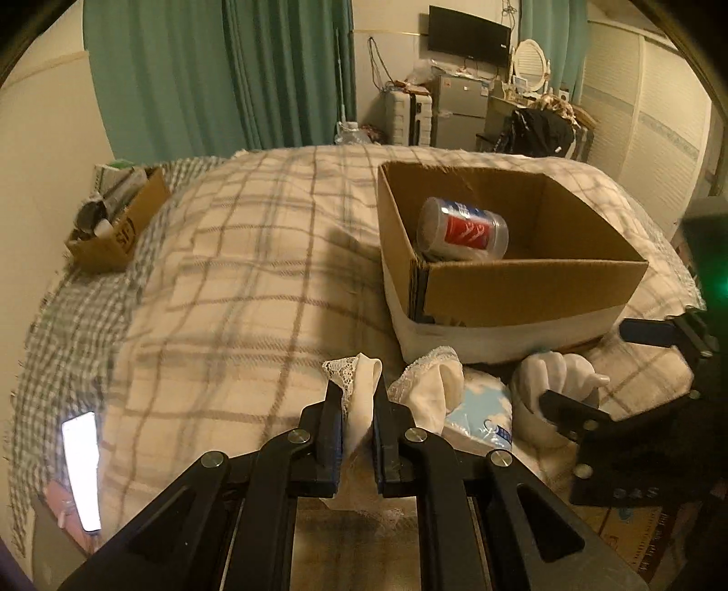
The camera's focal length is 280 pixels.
depth reading for point (167,359): 15.9 cm.
depth reading for point (350,383): 10.0 cm.
depth reading for point (372,542): 9.1 cm.
depth reading for point (236,252): 24.3 cm.
depth reading for point (297,77): 155.0 cm.
depth reading for point (310,434): 7.7 cm.
estimated depth of point (144,303): 22.1 cm.
real distance point (144,303) to point (297,77): 223.4 cm.
